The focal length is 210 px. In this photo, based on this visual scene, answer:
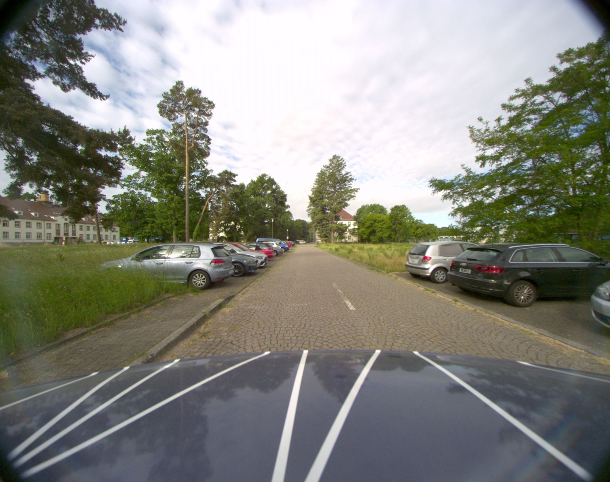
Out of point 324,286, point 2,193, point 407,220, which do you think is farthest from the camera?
point 407,220

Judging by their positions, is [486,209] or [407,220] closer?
[486,209]

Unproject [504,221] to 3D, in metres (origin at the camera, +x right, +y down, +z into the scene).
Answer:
(8.02, -0.89, 8.68)

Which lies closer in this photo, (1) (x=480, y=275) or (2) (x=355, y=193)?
(1) (x=480, y=275)

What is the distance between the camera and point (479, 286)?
201 inches

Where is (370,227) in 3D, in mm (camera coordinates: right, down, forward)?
(22989, -5719, 76291)

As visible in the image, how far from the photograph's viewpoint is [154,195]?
153 ft

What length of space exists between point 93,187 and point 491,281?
11839 millimetres

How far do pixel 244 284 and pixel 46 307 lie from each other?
5.20 meters

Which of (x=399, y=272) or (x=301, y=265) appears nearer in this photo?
(x=399, y=272)

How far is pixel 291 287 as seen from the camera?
7676 millimetres

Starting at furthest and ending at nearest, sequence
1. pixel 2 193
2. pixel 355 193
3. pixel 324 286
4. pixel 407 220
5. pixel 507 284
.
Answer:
pixel 355 193 → pixel 407 220 → pixel 2 193 → pixel 324 286 → pixel 507 284

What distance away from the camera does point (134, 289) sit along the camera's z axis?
16.2 feet

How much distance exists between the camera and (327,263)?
15611 mm

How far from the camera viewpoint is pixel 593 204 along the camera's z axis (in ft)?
25.2

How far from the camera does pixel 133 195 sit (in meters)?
65.4

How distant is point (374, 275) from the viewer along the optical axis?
10767 mm

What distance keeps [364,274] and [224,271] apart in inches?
264

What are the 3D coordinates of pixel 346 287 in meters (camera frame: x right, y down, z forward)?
(1.45, 1.58, 7.70)

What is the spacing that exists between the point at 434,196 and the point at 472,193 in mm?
1638

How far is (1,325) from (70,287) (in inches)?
40.9

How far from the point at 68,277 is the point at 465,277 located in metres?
9.07

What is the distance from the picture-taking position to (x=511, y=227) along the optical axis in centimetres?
863
